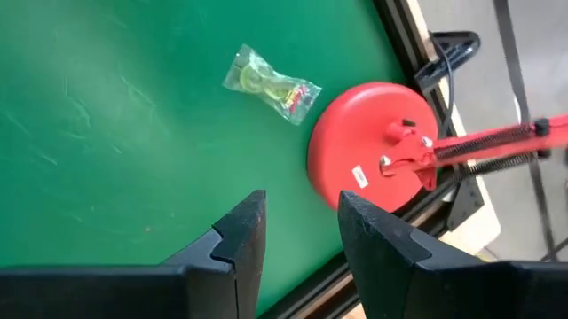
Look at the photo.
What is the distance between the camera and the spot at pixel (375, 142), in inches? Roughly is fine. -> 11 inches
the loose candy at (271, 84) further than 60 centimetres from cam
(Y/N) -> N
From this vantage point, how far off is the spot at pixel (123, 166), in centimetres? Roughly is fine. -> 25 centimetres
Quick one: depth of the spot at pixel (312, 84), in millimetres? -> 259 millimetres
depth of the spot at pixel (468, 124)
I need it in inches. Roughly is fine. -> 58 inches
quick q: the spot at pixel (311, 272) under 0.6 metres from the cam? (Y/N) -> Y
